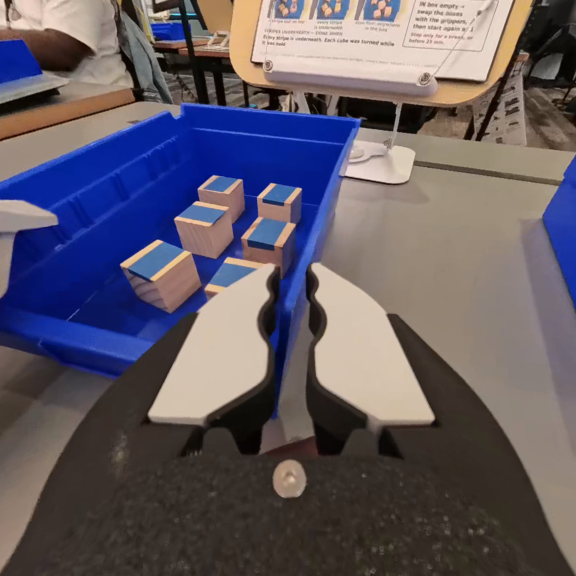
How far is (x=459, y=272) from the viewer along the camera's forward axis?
0.893 ft

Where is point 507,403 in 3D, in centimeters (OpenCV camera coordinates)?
(14.5, 7.6, 18.0)

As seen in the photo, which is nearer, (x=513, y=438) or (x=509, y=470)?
(x=509, y=470)

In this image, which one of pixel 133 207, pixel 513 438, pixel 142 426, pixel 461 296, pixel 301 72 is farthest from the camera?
pixel 301 72

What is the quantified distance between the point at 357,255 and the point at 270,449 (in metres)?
0.202

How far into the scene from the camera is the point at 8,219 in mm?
163

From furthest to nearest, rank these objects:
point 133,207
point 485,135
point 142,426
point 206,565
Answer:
point 485,135
point 133,207
point 142,426
point 206,565

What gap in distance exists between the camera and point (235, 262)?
22.0 centimetres

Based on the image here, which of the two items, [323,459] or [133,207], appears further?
[133,207]

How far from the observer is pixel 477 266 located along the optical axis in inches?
10.95

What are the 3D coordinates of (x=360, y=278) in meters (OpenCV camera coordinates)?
(0.071, -0.009, 0.267)

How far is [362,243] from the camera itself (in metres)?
0.308

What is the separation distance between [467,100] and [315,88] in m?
0.179

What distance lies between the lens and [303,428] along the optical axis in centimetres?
17.1

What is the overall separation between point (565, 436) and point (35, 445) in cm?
31.8

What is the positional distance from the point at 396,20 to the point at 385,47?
0.026m

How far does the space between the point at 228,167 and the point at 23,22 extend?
1228 mm

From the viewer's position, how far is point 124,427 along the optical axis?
0.062 meters

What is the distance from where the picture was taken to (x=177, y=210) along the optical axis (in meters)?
0.328

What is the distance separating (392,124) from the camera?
1.621m

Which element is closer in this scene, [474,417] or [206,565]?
[206,565]

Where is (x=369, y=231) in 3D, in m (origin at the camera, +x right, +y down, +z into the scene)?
(0.097, -0.067, 0.325)

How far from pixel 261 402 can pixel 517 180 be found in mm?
550
